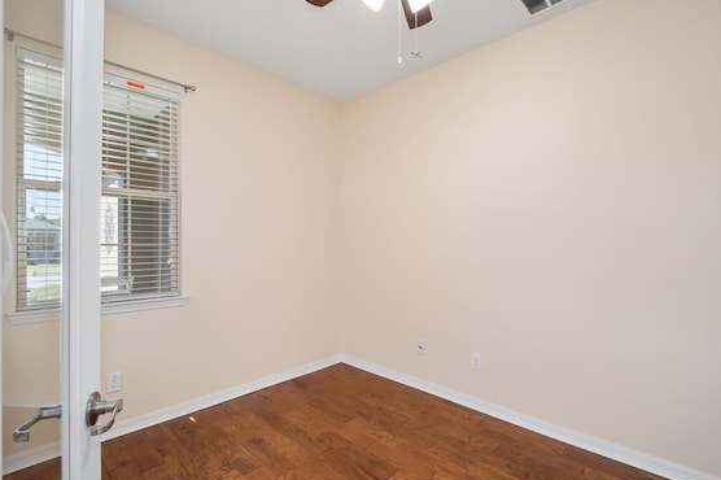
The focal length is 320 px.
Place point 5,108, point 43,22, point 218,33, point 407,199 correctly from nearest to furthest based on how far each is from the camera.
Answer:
point 5,108 → point 43,22 → point 218,33 → point 407,199

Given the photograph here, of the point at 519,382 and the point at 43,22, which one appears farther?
the point at 519,382

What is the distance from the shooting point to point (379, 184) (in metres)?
3.27

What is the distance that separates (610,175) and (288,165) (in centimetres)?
252

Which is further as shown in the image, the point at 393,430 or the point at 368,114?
the point at 368,114

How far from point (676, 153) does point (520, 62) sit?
1.14 metres

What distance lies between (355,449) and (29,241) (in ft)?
6.51

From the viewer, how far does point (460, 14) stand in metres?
2.21

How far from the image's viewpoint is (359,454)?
1.95 meters

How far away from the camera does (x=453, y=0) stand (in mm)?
2087

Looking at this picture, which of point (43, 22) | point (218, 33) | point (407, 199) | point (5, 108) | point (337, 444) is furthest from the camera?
point (407, 199)

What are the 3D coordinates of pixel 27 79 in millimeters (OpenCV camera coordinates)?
(-625, -299, 636)

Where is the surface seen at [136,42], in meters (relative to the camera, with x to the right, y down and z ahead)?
(-1.54, -1.35, 2.33)

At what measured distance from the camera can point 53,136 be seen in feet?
2.35

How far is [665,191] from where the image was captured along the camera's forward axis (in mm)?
1811

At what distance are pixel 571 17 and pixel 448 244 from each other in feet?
5.62

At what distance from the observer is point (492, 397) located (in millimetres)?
2411

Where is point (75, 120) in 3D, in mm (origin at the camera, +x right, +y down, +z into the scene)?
(-591, -247, 698)

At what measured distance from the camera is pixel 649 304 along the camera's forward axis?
72.2 inches

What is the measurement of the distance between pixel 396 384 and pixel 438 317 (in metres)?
0.78

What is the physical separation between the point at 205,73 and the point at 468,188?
2270 mm

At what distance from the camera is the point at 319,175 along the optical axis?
11.3ft

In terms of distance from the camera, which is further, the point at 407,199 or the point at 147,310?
the point at 407,199
